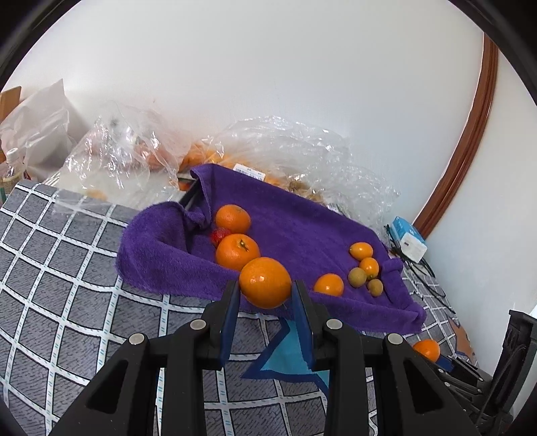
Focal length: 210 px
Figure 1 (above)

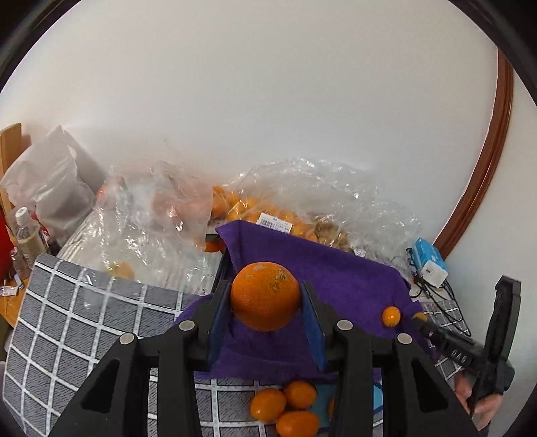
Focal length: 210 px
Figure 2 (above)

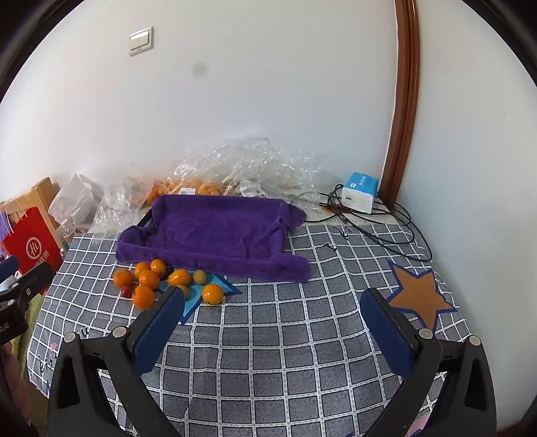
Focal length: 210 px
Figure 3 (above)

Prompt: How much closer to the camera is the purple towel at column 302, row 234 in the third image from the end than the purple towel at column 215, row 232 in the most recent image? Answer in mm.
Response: 130

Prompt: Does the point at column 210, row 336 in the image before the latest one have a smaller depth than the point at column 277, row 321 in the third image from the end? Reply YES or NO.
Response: YES

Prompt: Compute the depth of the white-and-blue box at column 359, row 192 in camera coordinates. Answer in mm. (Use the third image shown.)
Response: 494

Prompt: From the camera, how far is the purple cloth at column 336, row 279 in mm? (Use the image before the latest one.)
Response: 324

